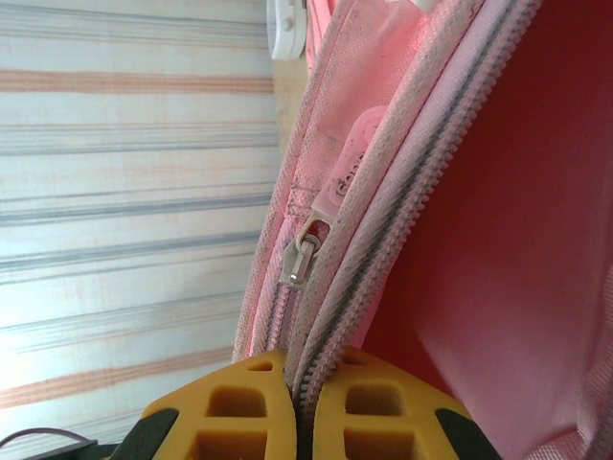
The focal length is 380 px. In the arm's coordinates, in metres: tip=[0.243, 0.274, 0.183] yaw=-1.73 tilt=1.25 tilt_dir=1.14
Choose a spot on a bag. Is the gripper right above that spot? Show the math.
Bag: pixel (494, 311)
Where the gripper would land: (537, 319)
Offset right in the picture ≈ -0.012 m
Offset up in the picture ≈ -0.001 m
Picture right, in the arm's axes = (cos(yaw), sin(yaw)) = (cos(-1.73), sin(-1.73)) = (-0.159, -0.987)
Picture up, in the arm's axes = (-sin(yaw), cos(yaw)) = (0.987, -0.159)
Move = offset right × picture right + offset up × picture up = -0.012 × (-0.159, -0.987) + (-0.001) × (0.987, -0.159) = (0.001, 0.012) m
New position = tip + move = (0.243, 0.274) + (0.001, 0.012) = (0.244, 0.286) m
Distance to move = √(0.001² + 0.012²) = 0.012 m
Lined up (within 0.02 m)? 0.012 < 0.02, so yes
